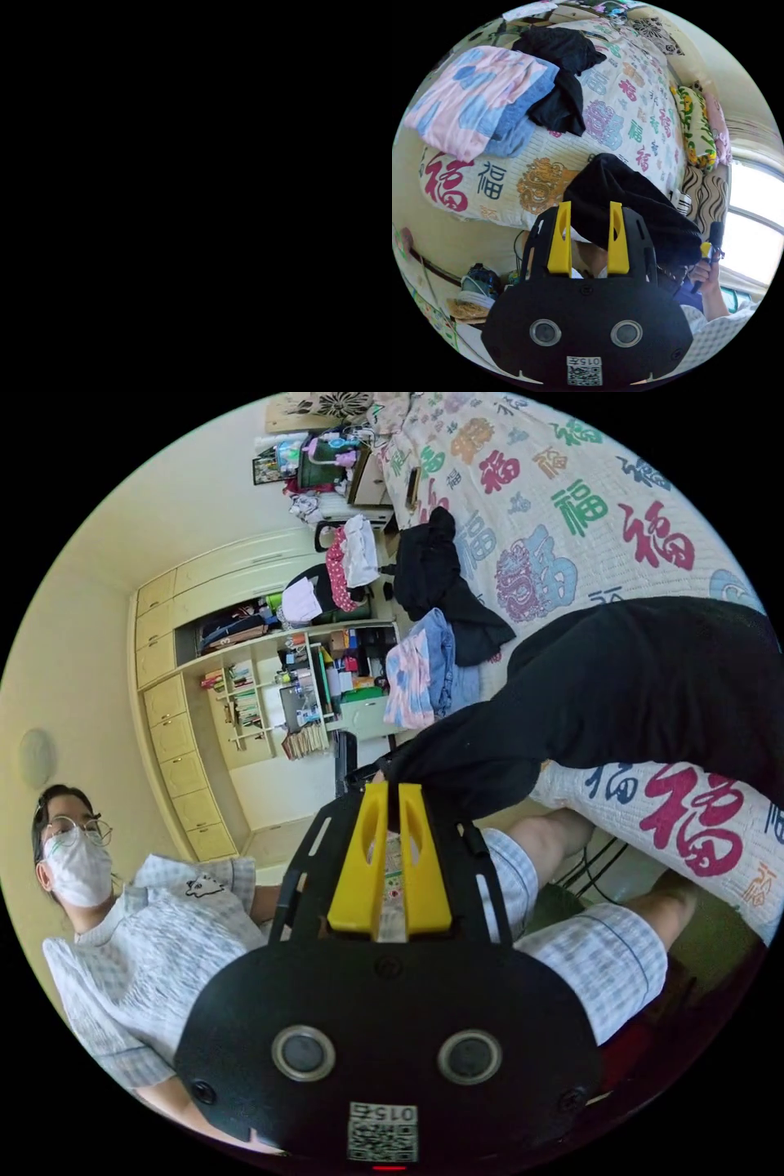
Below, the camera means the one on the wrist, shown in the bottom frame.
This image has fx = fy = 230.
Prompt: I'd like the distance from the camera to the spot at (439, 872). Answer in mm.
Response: approx. 73 mm

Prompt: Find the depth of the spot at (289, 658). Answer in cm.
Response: approx. 184.7 cm

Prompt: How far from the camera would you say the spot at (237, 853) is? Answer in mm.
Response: approx. 2091 mm

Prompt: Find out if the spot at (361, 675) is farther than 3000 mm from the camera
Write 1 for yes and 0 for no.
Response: 0

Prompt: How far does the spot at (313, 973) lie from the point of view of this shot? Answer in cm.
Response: approx. 4.2 cm

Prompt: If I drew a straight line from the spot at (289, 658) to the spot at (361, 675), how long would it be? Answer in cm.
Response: approx. 74.2 cm

